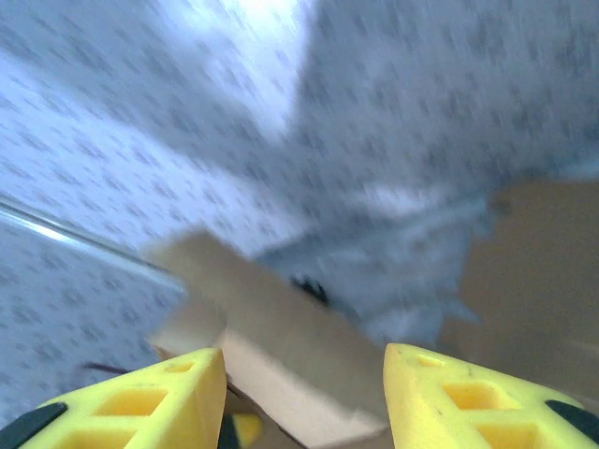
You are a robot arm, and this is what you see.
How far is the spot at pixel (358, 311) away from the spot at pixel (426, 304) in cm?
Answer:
11.8
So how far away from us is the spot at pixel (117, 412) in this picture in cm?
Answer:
7.0
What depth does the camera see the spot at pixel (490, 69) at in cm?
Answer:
38.0
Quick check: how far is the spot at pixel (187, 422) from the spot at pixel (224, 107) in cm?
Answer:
44.5
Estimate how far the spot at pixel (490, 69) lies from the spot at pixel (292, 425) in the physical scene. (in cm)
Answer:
43.1
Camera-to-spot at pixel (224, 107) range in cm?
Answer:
46.4
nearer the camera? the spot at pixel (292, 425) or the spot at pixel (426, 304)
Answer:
spot at pixel (292, 425)
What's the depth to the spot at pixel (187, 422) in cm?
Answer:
6.7
